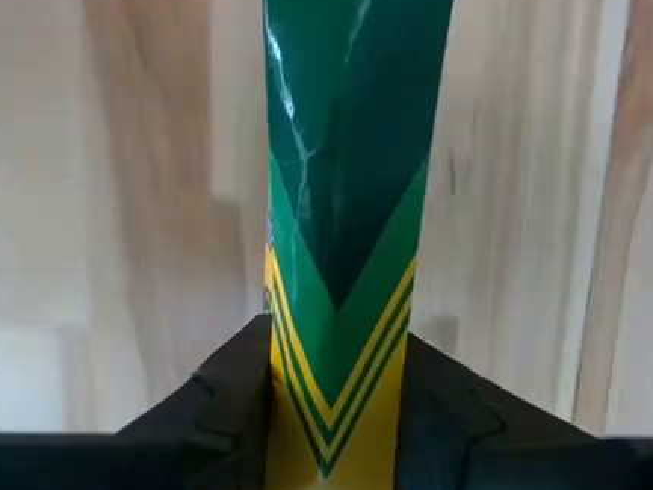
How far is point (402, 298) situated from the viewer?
73 mm

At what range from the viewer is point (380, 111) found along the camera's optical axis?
0.212 ft

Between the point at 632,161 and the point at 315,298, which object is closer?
the point at 315,298

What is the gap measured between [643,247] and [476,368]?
7.1cm

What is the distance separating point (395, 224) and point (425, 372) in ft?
0.08

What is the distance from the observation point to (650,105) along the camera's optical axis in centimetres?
17.1

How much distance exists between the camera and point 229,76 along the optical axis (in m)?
0.16

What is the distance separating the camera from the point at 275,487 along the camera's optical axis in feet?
0.26

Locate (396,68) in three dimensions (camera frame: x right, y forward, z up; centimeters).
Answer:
(0.9, 6.4, 2.2)

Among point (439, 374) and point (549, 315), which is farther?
point (549, 315)

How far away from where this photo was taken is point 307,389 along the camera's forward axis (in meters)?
0.07

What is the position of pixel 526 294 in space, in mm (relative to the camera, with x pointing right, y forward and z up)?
(71, 181, -18)

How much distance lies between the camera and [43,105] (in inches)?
6.20

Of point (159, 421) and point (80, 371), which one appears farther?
point (80, 371)

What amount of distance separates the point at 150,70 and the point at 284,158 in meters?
0.12

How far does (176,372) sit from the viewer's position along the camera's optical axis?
0.18 m

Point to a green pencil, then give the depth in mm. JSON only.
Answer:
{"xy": [346, 158], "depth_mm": 65}

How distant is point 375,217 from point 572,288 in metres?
0.14
